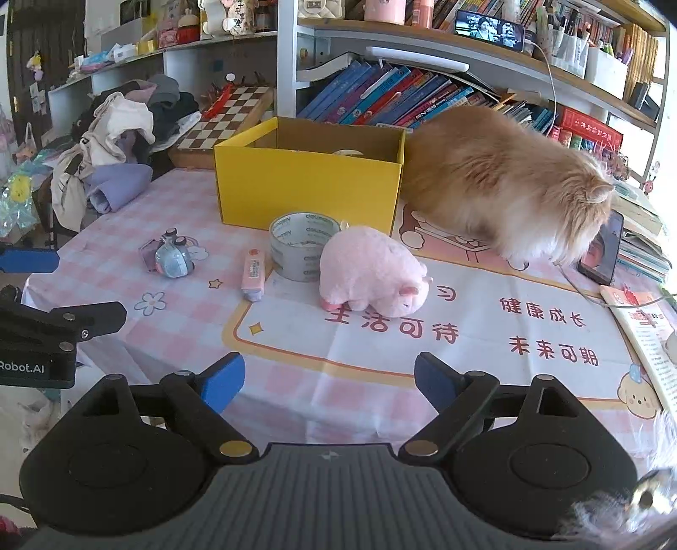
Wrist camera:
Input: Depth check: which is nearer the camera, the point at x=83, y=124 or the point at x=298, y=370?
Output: The point at x=298, y=370
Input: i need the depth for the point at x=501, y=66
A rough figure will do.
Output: 0.54 metres
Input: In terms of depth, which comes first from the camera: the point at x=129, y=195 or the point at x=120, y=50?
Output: The point at x=129, y=195
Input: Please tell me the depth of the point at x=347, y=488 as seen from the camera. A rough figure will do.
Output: 0.05 metres
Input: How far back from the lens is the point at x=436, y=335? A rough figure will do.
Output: 0.30 metres
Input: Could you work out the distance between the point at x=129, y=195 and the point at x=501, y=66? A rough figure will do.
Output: 0.86 metres
